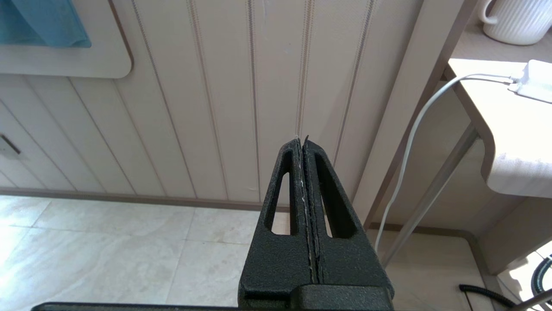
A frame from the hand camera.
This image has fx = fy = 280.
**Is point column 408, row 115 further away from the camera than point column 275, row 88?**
nope

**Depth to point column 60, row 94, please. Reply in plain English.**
The camera depth at point column 60, row 94 is 0.723 m.

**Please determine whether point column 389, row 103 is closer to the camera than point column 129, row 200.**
yep

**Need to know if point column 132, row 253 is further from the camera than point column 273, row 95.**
yep

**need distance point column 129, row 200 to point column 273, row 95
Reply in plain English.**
Measured in 3D, the distance from point column 129, row 200 to point column 273, row 95 is 0.707 m.

